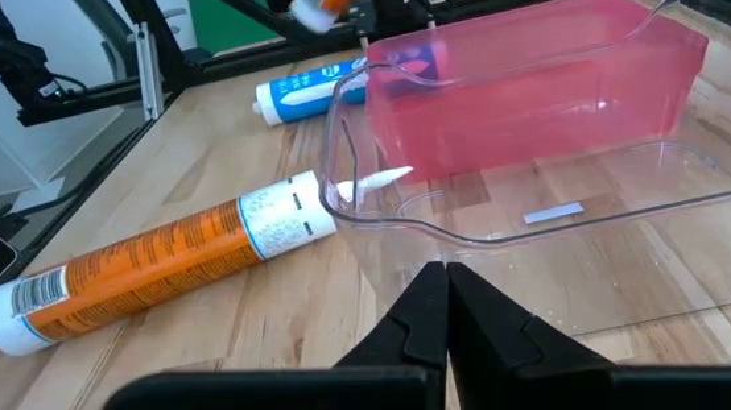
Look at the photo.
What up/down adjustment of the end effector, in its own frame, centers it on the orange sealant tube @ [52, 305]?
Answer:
down 9.0 cm
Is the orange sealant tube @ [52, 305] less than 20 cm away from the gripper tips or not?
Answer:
nope
